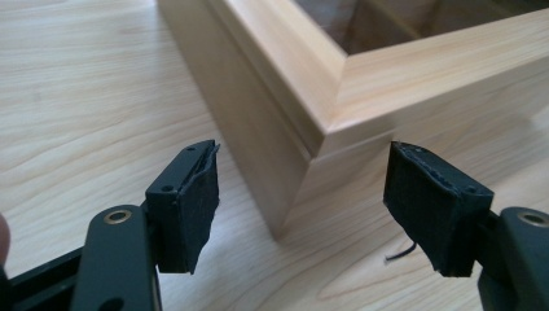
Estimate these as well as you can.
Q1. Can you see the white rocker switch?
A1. No

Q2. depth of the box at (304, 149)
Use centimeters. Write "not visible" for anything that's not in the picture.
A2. 9 centimeters

